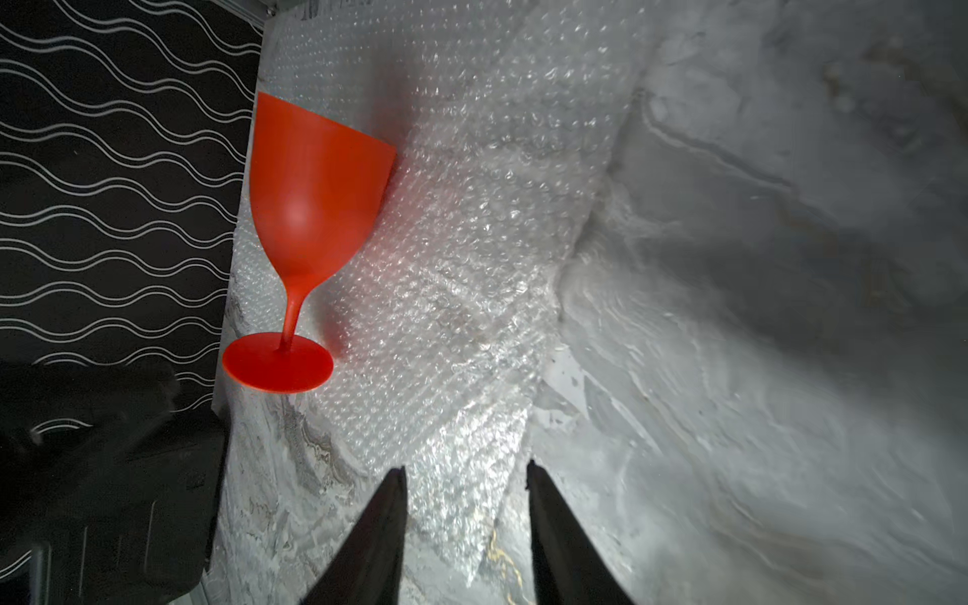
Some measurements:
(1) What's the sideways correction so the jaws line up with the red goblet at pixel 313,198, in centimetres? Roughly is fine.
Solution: Looks like 9 centimetres left.
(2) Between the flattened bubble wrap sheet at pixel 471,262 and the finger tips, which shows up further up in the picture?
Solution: The flattened bubble wrap sheet at pixel 471,262 is further up in the picture.
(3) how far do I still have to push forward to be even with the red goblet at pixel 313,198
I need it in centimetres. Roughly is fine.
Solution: Still 13 centimetres.
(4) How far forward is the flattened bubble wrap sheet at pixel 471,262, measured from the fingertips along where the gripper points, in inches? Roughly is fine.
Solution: 5 inches forward.
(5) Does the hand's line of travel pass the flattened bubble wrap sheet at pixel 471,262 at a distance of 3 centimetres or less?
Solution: Yes.
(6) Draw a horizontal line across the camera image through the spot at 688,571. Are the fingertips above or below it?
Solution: The fingertips appear above the spot at 688,571 in the camera image.
